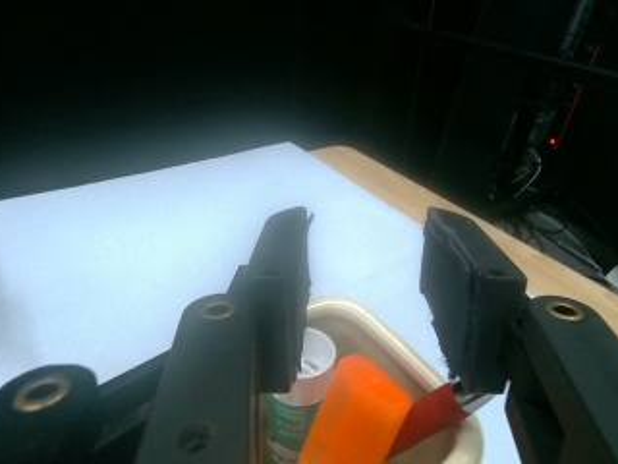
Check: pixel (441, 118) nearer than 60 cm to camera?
no
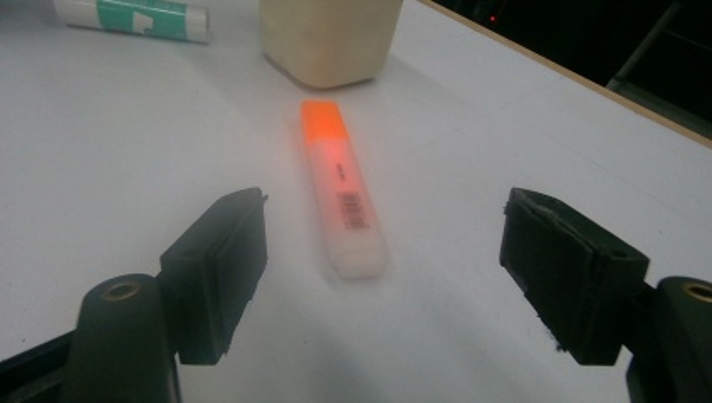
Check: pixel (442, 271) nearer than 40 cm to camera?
yes
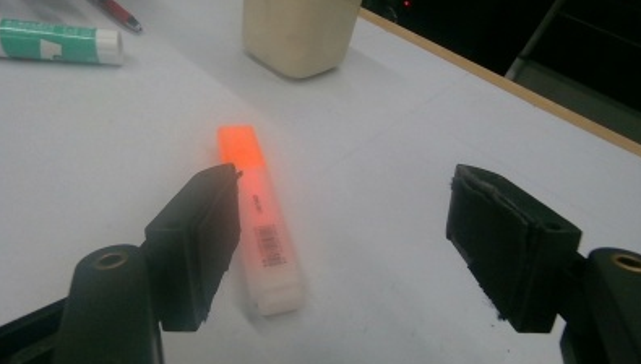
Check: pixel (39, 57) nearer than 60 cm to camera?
yes
